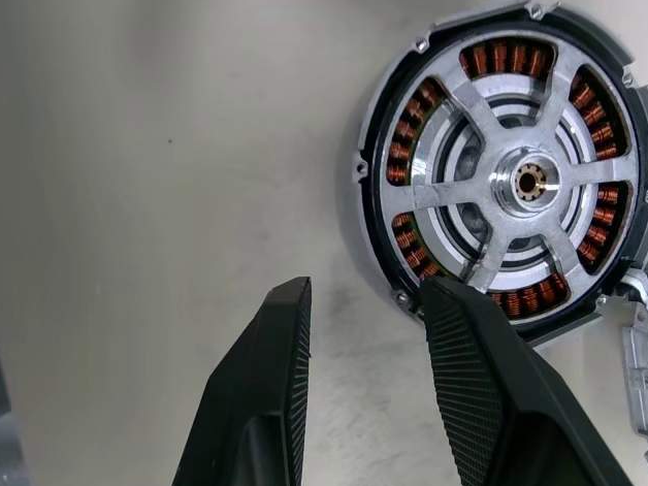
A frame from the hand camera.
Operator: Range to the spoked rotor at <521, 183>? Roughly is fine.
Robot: ~0.12 m
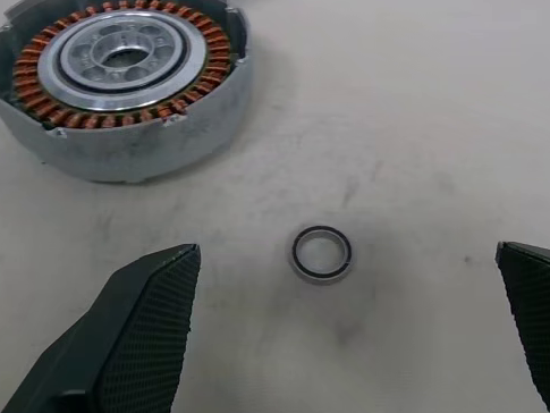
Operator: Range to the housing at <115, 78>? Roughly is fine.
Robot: ~0.16 m
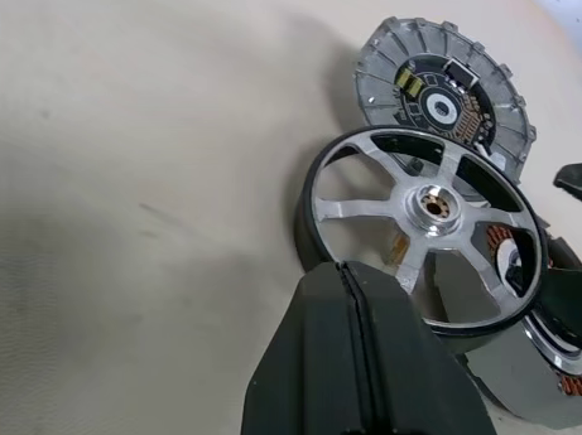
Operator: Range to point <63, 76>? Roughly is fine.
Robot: ~0.14 m
